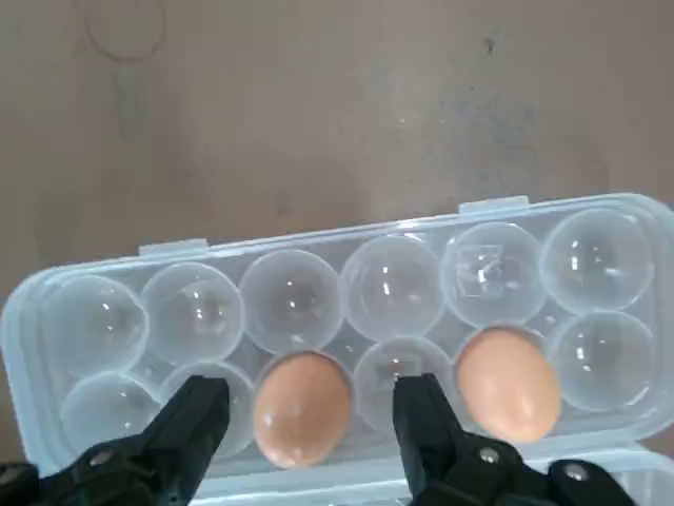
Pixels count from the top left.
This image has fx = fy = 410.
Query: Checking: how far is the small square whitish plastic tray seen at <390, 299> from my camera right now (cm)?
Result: Around 20.2 cm
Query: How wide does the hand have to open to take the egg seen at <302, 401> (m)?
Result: Around 0.044 m
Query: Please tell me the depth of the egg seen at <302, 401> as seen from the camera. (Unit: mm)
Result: Around 176 mm
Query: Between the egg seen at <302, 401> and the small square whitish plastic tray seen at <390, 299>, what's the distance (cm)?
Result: Around 6.3 cm
